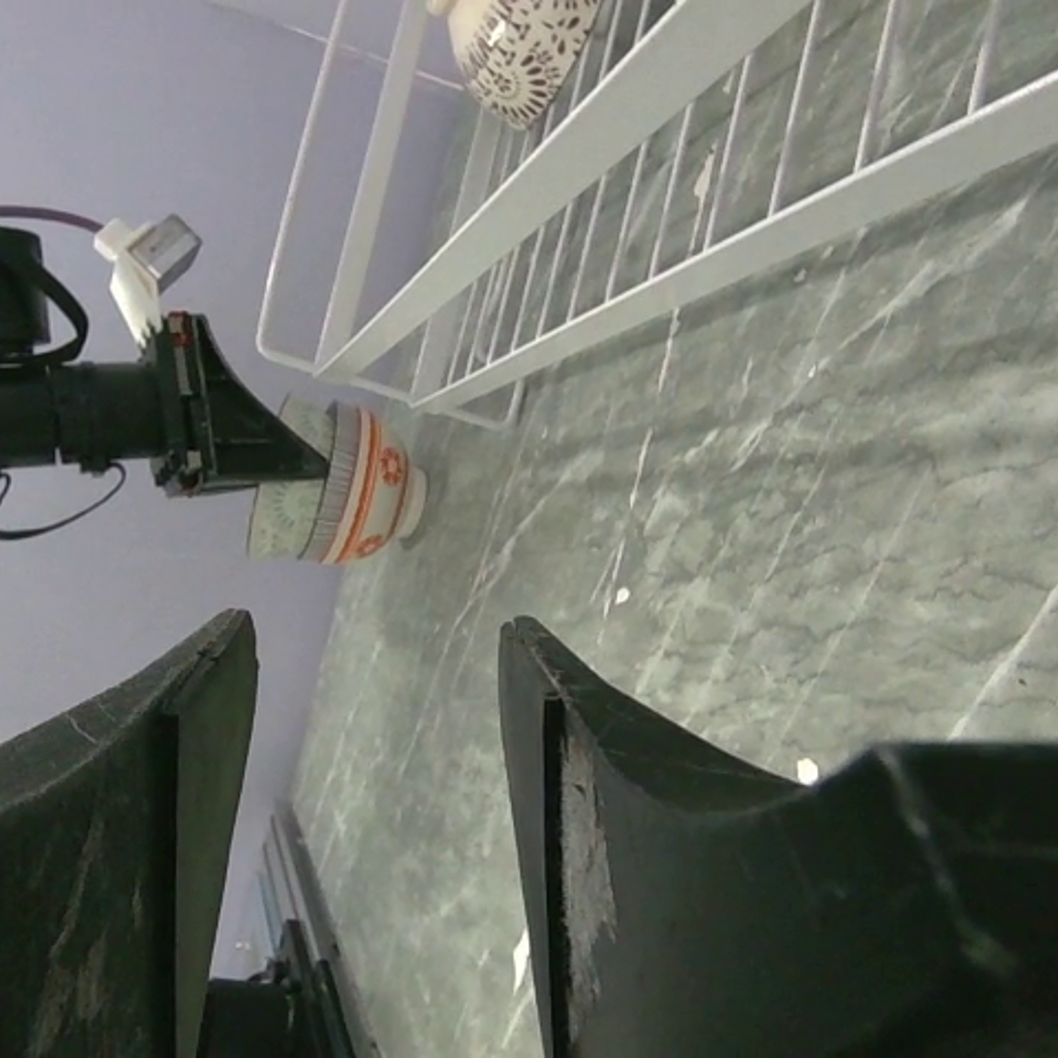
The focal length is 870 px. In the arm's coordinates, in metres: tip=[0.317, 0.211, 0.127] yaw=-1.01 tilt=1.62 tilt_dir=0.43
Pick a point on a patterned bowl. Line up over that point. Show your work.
Patterned bowl: pixel (514, 45)
Spot straight below the gripper: (936, 752)
Gap right in the image ≈ 0.030 m (measured in the arm's xy plane; from this camera angle, the point appears left of the landing spot)
Gap up in the image ≈ 0.309 m
Image right, in the arm's axes = (cos(yaw), sin(yaw)) = (cos(-1.01), sin(-1.01)) = (0.532, -0.847)
Image up, in the arm's axes = (-sin(yaw), cos(yaw)) = (0.847, 0.532)
Move = gap right · image right + gap up · image up = 0.030 · (0.532, -0.847) + 0.309 · (0.847, 0.532) = (0.278, 0.139) m
Goal = tip + move = (0.317, 0.211) + (0.278, 0.139) = (0.595, 0.350) m
Length of the move = √(0.278² + 0.139²) = 0.311 m
Already lined up (within 0.02 m)? 0.311 ≥ 0.02, so no
